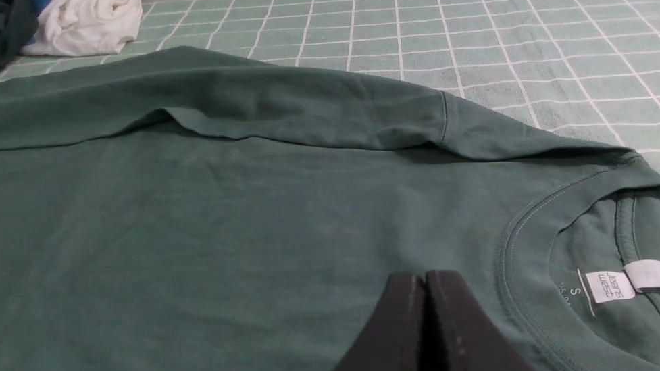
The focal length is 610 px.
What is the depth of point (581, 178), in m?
0.387
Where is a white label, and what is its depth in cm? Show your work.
Position in the image: (609, 282)
Edge pixels: (590, 288), (630, 282)
Size in the image = √((630 - 590)² + (288 - 282)²) = 40 px
Real size ≈ 2.0 cm
Distance = focal length · real size / size in the image = 610 · 2.0 / 40 = 30.5 cm
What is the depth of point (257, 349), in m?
0.298
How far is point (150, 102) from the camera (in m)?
0.483
